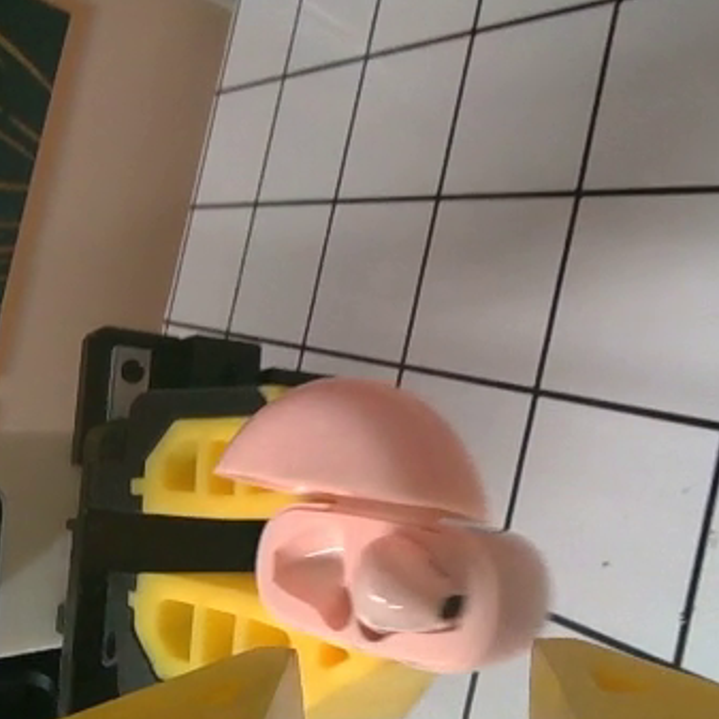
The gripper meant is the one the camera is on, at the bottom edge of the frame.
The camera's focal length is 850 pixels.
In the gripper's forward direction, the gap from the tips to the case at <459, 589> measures 21 millimetres.
